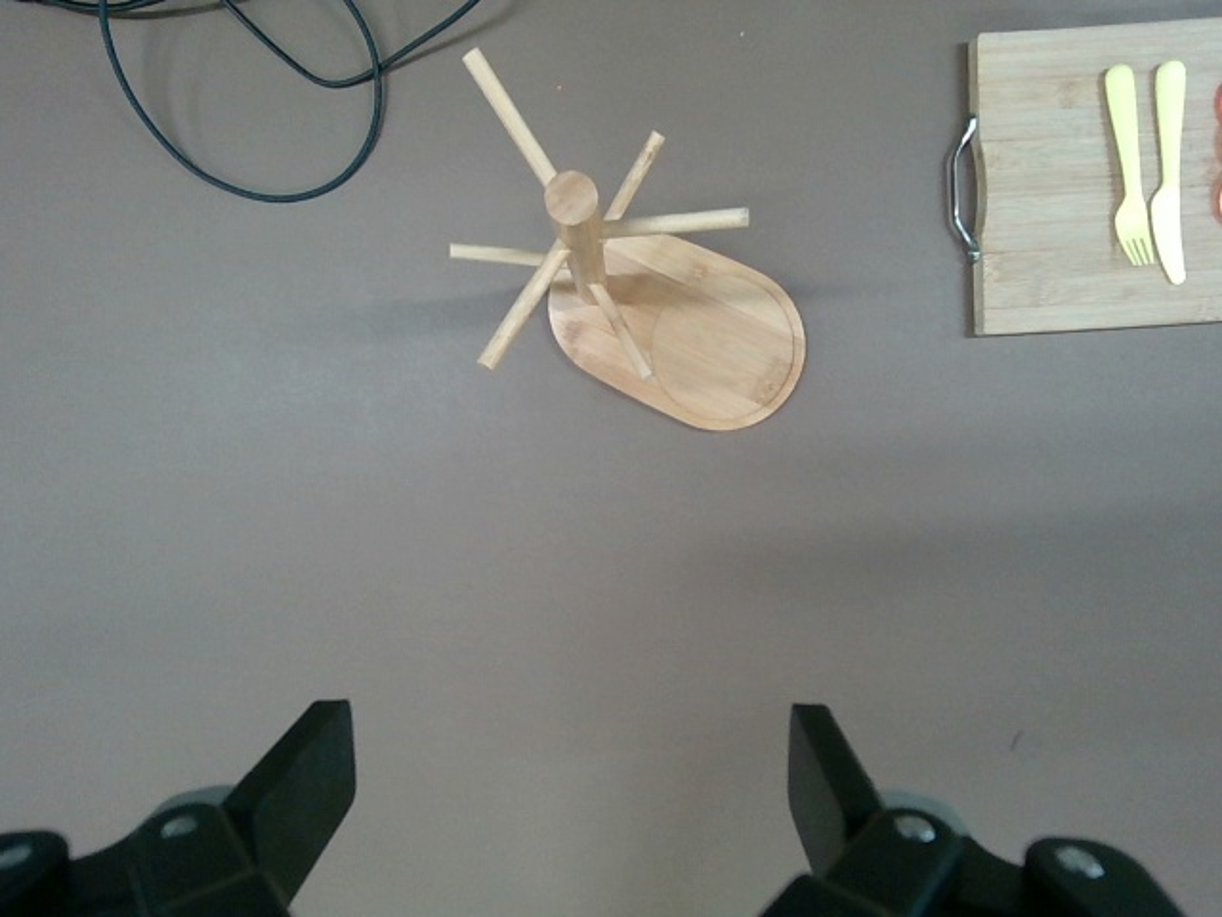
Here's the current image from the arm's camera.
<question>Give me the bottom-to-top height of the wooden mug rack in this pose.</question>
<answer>28.7 cm</answer>
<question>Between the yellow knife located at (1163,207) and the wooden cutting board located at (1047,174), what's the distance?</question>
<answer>9.7 cm</answer>
